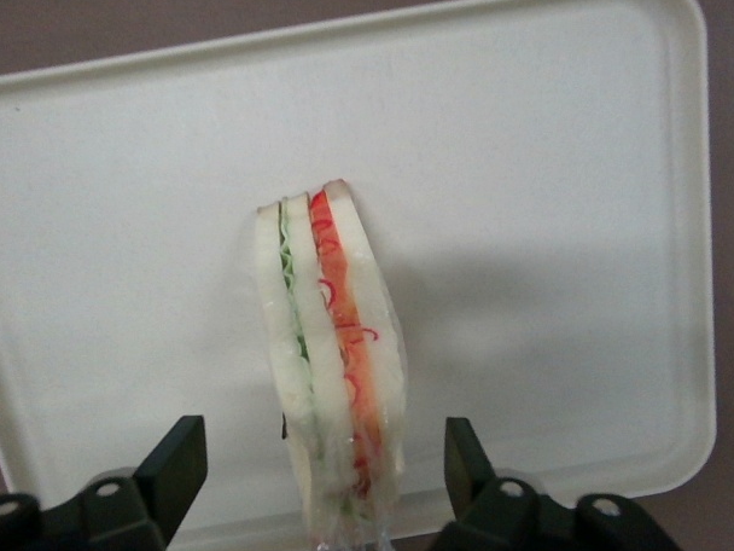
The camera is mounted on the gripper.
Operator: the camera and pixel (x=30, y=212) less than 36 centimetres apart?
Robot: Yep
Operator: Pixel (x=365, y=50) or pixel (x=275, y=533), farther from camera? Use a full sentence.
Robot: Checking pixel (x=365, y=50) against pixel (x=275, y=533), the farther from the camera turns out to be pixel (x=275, y=533).
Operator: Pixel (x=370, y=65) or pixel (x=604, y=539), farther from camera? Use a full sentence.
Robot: As for pixel (x=370, y=65) and pixel (x=604, y=539), the farther away is pixel (x=370, y=65).
